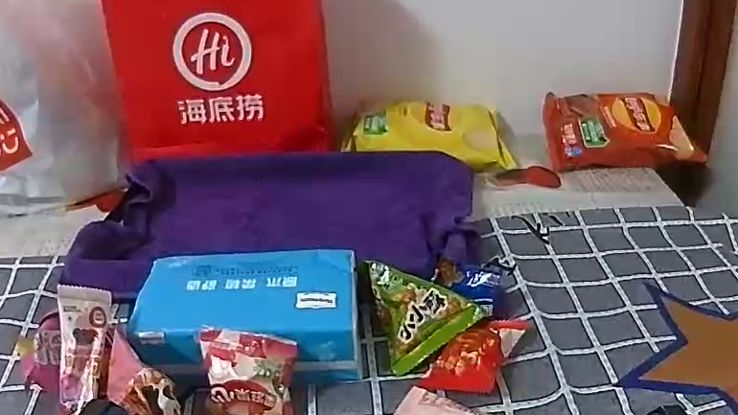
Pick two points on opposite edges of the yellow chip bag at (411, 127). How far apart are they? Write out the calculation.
Physical size ≈ 16.7 cm
Opposite edges: (357, 119), (504, 141)
Size in pixels = √((504 - 357)² + (141 - 119)²) = 149 px
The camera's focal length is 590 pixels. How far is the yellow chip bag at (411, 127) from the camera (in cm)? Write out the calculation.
Depth = focal length · physical size / size in pixels = 590 · 16.7 / 149 = 66.1 cm
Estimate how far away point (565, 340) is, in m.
0.417
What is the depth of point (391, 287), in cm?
40.4
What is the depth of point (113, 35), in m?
0.548
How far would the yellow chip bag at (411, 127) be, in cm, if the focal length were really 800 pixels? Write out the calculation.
Depth = focal length · physical size / size in pixels = 800 · 16.7 / 149 = 89.7 cm
